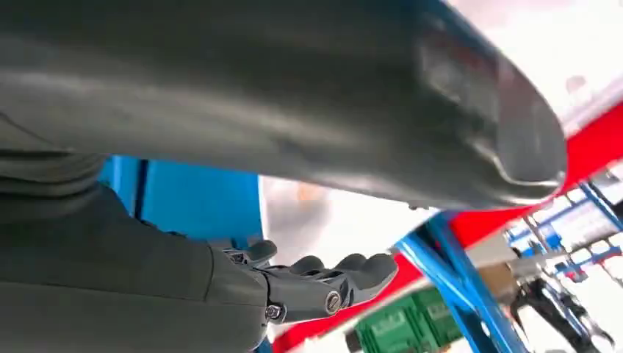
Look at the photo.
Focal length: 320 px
Prompt: Looking at this photo, what's the depth of the spot at pixel (445, 257)?
Response: About 37.8 centimeters.

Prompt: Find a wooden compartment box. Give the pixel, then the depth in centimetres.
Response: I can't find the wooden compartment box in this picture.

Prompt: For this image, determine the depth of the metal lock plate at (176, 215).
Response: I can't see the metal lock plate here.

Prompt: From the camera, how far is the blue post at (459, 284)?
Response: It's roughly 36.1 centimeters from the lens.

